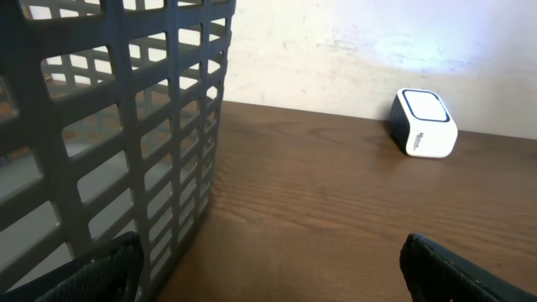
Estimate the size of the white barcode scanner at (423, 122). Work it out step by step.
True size ≈ 11.6 cm
Endpoints: (389, 120), (456, 125)
Apparent size = √((456 − 389)² + (125 − 120)²) = 67 px
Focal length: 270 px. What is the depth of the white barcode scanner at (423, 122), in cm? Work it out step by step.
Depth = focal length × true size ÷ apparent size = 270 × 11.6 ÷ 67 = 46.7 cm
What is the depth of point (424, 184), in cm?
42.4
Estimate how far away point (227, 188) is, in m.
0.368
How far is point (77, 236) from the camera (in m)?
0.114
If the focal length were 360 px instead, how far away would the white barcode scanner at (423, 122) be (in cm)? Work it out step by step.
Depth = focal length × true size ÷ apparent size = 360 × 11.6 ÷ 67 = 62.3 cm
